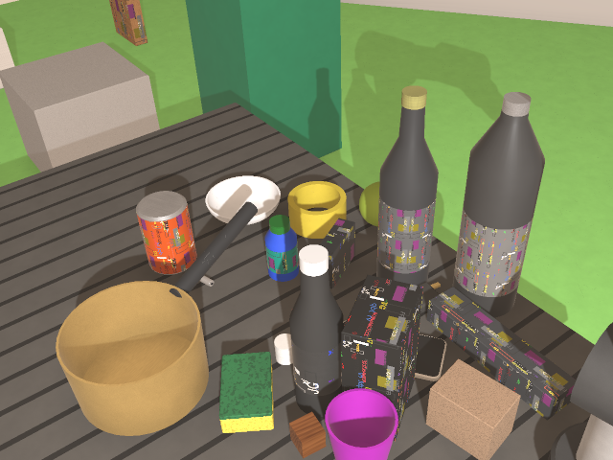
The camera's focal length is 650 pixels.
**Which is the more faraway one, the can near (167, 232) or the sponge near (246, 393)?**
the can

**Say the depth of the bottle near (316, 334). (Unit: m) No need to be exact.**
0.70 meters

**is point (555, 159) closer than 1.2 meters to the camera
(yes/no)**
no

